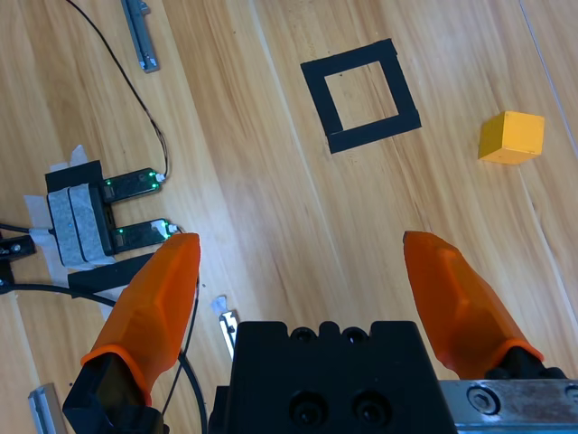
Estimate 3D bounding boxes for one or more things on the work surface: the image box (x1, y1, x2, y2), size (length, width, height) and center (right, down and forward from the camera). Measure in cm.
- yellow cube: [479, 111, 545, 165], [4.5, 4.5, 3.9], [22.2, -7.7, 35.8] cm

